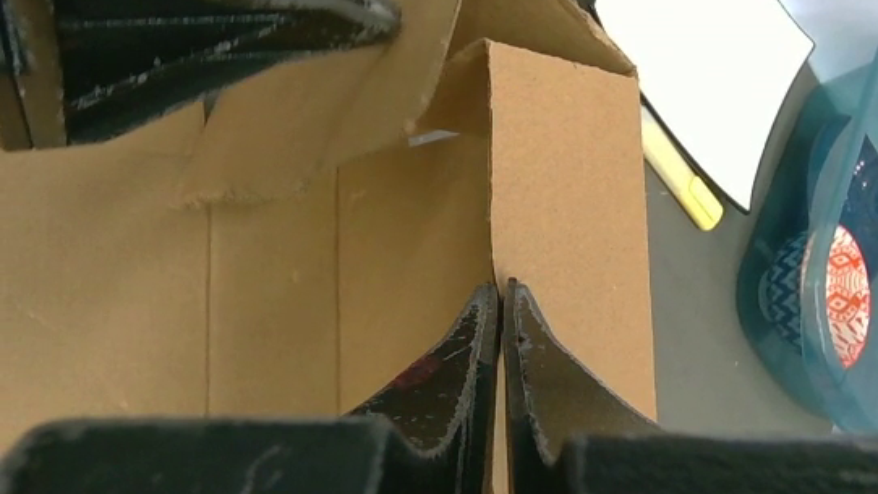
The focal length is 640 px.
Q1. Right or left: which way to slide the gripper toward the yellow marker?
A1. right

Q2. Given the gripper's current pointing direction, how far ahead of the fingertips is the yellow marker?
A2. approx. 235mm

